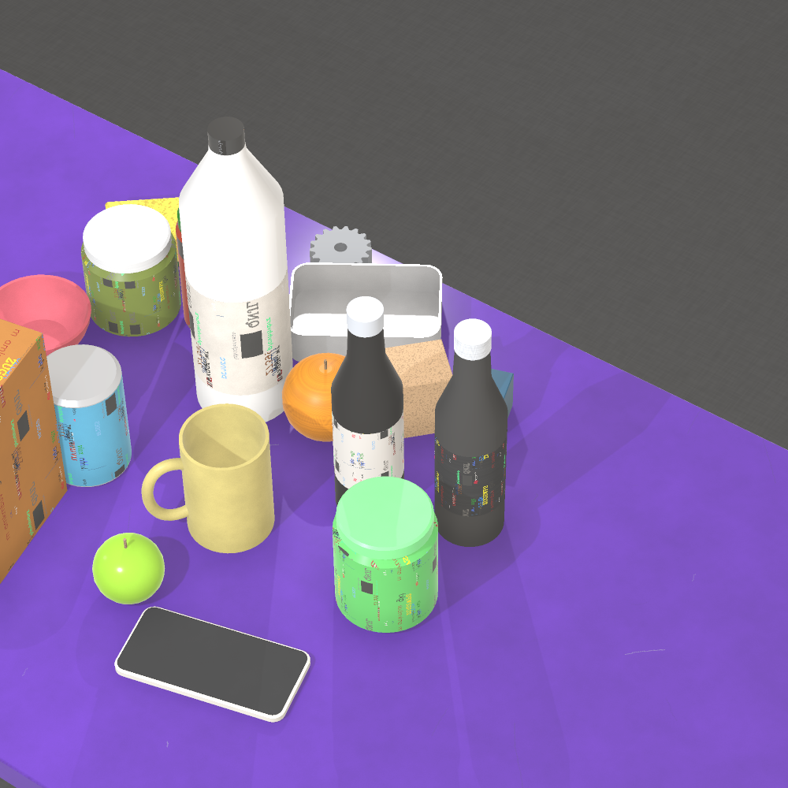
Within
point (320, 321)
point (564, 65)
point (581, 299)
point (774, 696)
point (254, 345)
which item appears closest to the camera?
point (774, 696)

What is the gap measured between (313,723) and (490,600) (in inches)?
7.58

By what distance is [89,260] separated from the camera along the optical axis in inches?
91.68

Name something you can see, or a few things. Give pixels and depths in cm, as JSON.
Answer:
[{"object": "can", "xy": [90, 414], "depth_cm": 217.9}, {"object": "tray", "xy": [347, 281], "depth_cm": 240.2}]

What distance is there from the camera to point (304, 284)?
2405 millimetres

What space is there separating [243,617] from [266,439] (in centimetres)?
15.0

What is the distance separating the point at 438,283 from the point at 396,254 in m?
0.956

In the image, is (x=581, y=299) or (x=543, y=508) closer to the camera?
(x=543, y=508)

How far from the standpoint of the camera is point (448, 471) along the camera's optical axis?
2.138 meters

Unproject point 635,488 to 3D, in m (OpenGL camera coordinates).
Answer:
(0.210, -0.083, -2.242)

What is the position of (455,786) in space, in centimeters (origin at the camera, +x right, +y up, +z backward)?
(4.8, -30.9, -203.2)

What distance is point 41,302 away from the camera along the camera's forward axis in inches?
93.91

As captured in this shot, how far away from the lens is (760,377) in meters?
3.184

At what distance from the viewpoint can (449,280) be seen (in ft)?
10.850

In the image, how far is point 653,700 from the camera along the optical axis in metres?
2.087

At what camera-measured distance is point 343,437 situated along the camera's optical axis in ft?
7.047

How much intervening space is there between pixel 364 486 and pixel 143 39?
1.680m

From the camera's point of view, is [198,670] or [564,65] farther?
[564,65]
